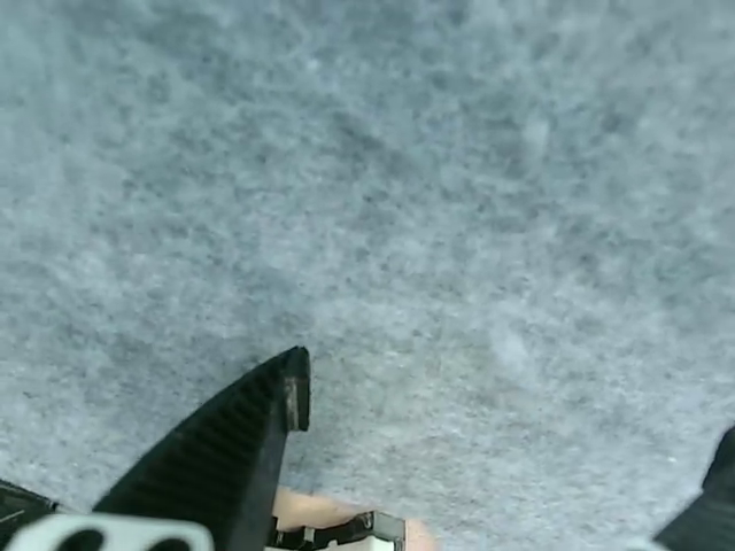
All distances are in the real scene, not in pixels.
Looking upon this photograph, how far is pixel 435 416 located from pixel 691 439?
7.0 centimetres

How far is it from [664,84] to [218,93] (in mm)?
77

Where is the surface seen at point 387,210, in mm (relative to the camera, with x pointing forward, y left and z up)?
(105, -6, 12)

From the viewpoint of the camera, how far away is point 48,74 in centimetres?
9.3

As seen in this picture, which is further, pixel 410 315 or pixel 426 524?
pixel 426 524

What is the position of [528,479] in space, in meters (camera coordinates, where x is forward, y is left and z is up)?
(0.157, -0.051, -0.062)

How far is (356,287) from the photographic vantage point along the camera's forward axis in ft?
0.386

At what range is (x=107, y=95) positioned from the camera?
0.095m

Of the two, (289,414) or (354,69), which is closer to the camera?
(354,69)

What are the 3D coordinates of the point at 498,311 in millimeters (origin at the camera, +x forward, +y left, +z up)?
(120, -32, -9)

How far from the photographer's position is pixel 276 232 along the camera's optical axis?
11.0 centimetres

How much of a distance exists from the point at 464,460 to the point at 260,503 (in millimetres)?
80

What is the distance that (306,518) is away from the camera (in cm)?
18.5

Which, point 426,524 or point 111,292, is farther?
point 426,524

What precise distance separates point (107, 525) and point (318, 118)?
0.072 m

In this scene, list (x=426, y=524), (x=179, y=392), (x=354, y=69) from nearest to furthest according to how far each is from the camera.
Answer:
(x=354, y=69) < (x=179, y=392) < (x=426, y=524)

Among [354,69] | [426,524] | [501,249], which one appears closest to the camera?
[354,69]

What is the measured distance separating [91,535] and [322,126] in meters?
0.073

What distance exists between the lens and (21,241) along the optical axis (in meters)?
0.115

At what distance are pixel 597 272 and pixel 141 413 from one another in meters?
0.125

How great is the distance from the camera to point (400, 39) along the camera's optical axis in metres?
0.086

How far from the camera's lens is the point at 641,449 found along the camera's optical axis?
146 millimetres

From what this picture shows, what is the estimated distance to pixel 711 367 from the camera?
0.415 ft
